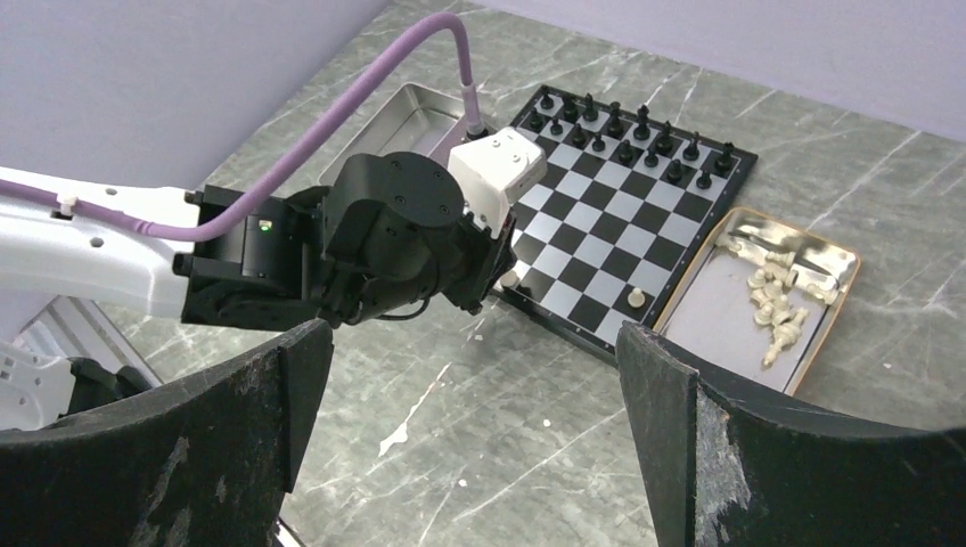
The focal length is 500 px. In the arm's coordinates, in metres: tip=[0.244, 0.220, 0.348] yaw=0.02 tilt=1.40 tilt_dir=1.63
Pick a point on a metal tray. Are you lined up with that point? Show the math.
Metal tray: pixel (705, 321)
Spot straight below the gripper: (564, 480)
Error right in the picture ≈ 0.145 m
Error up in the picture ≈ 0.138 m
Picture right, in the arm's axes = (cos(yaw), sin(yaw)) = (cos(0.02), sin(0.02)) = (1.000, 0.020)
Picture up, in the arm's axes = (-sin(yaw), cos(yaw)) = (-0.020, 1.000)
Move = error right × picture right + error up × picture up = 0.145 × (1.000, 0.020) + 0.138 × (-0.020, 1.000) = (0.142, 0.141) m
Target = tip + move = (0.244, 0.220) + (0.142, 0.141) = (0.386, 0.361) m
Length of the move = √(0.142² + 0.141²) = 0.200 m
Lined up (within 0.02 m)? 0.200 ≥ 0.02, so no
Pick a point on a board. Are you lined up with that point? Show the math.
Board: pixel (619, 217)
Spot straight below the gripper: (564, 480)
Error right in the picture ≈ 0.078 m
Error up in the picture ≈ 0.260 m
Picture right, in the arm's axes = (cos(yaw), sin(yaw)) = (cos(0.02), sin(0.02)) = (1.000, 0.020)
Picture up, in the arm's axes = (-sin(yaw), cos(yaw)) = (-0.020, 1.000)
Move = error right × picture right + error up × picture up = 0.078 × (1.000, 0.020) + 0.260 × (-0.020, 1.000) = (0.073, 0.262) m
Target = tip + move = (0.244, 0.220) + (0.073, 0.262) = (0.317, 0.482) m
Length of the move = √(0.073² + 0.262²) = 0.272 m
Lined up (within 0.02 m)? 0.272 ≥ 0.02, so no
